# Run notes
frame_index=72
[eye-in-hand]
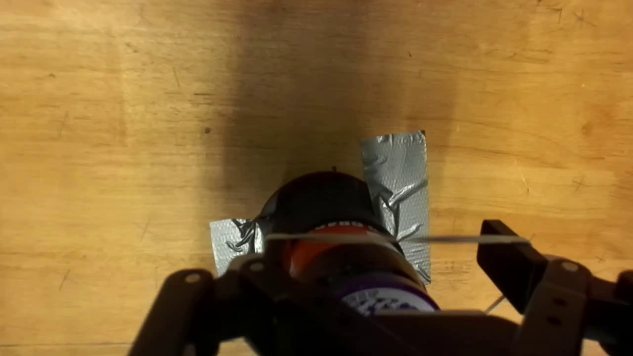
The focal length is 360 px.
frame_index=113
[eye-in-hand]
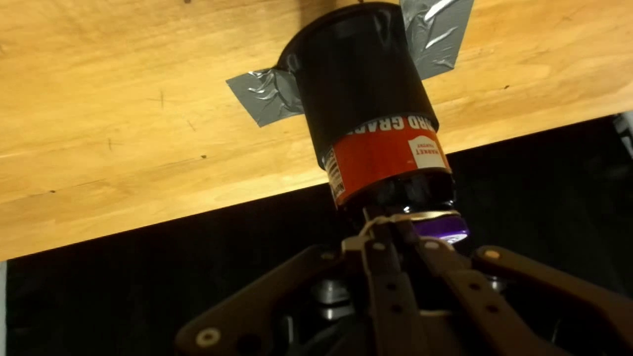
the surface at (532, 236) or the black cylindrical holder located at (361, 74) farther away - the surface at (532, 236)
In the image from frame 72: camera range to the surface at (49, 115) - 23.2 cm
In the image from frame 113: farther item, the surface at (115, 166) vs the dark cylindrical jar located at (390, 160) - the surface at (115, 166)
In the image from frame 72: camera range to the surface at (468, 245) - 28.8 cm
